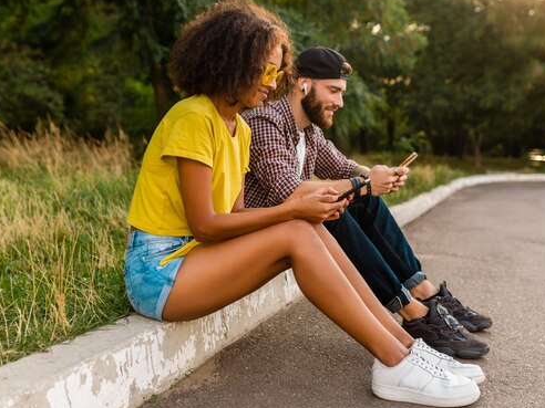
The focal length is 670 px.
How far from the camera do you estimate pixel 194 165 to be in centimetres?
263

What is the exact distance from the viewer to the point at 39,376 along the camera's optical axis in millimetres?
2159

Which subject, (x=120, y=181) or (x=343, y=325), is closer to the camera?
(x=343, y=325)

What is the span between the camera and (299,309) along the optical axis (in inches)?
163

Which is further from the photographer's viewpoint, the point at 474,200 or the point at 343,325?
the point at 474,200

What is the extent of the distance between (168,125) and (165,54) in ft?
27.2

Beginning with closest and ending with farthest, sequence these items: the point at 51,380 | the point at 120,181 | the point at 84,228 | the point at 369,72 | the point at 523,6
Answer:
1. the point at 51,380
2. the point at 84,228
3. the point at 120,181
4. the point at 523,6
5. the point at 369,72

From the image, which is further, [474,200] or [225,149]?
[474,200]

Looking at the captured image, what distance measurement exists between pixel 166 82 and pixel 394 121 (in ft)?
72.5

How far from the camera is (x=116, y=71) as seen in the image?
21143 millimetres

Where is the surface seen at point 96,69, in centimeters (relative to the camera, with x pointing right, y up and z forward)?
(-589, 453, 2224)

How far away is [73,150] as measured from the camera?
30.5 feet

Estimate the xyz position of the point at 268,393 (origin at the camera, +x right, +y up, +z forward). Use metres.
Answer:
(-0.02, -0.81, 2.84)

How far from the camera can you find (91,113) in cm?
2342

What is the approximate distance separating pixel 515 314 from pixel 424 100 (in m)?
21.2

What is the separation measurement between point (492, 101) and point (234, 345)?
2047 cm

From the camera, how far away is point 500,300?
175 inches

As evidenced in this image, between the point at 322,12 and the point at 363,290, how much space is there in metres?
10.8

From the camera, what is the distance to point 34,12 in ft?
49.6

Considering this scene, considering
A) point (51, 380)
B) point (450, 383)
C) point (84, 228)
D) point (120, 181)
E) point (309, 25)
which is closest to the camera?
point (51, 380)

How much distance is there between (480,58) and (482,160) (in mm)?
7181

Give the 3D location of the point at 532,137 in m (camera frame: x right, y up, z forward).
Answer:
(12.08, 3.09, 31.03)

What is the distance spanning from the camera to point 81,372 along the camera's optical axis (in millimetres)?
2298
